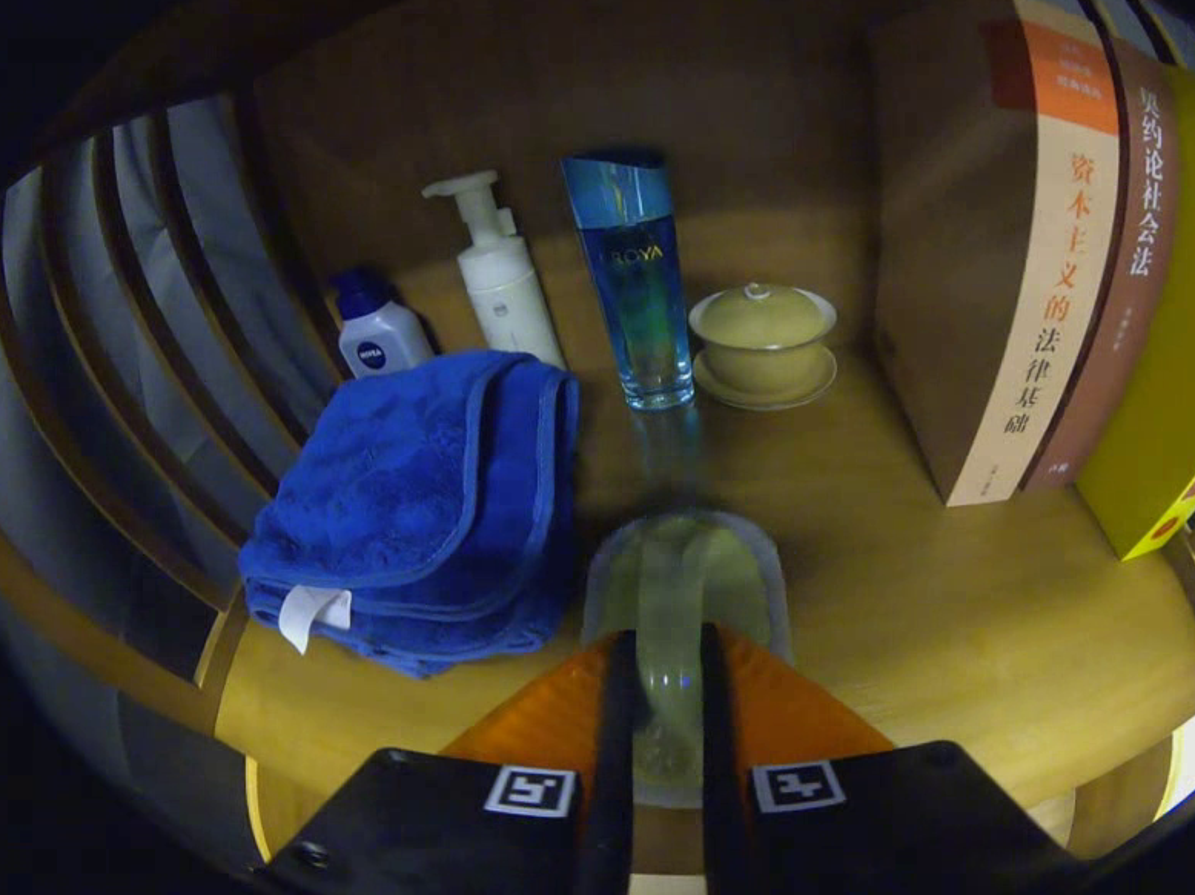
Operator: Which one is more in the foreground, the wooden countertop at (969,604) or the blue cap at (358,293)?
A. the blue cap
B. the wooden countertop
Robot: B
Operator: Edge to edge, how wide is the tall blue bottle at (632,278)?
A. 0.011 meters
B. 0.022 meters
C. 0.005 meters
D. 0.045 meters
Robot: D
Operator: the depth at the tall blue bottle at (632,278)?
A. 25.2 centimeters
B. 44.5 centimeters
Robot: A
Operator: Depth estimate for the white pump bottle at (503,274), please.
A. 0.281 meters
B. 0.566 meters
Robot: A
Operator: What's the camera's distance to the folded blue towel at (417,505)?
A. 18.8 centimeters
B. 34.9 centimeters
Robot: A
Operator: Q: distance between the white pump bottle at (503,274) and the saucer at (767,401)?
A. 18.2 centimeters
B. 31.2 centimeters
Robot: A
